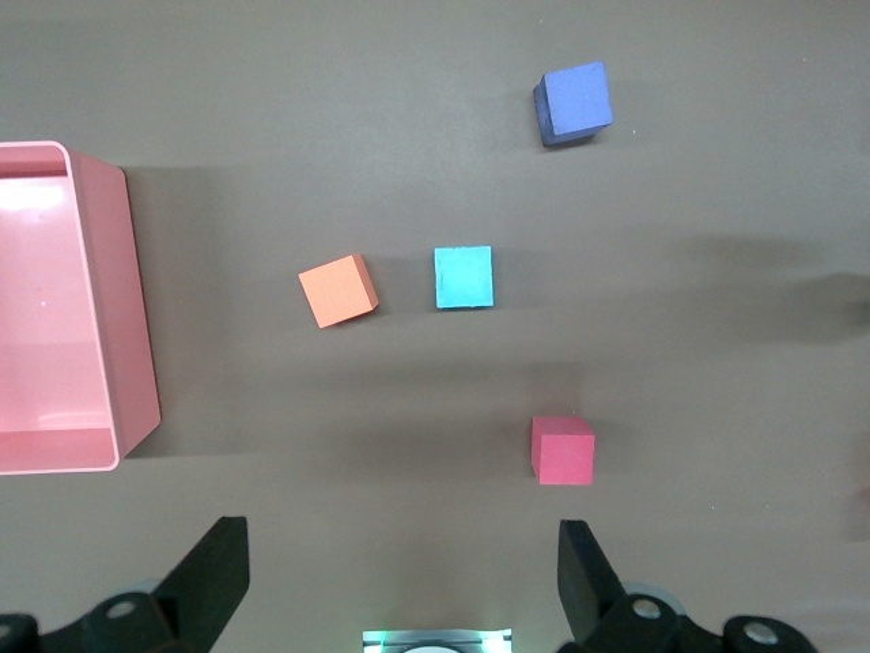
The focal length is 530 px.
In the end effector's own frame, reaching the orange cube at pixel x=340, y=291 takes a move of 9 centimeters left, 7 centimeters up and 38 centimeters forward.
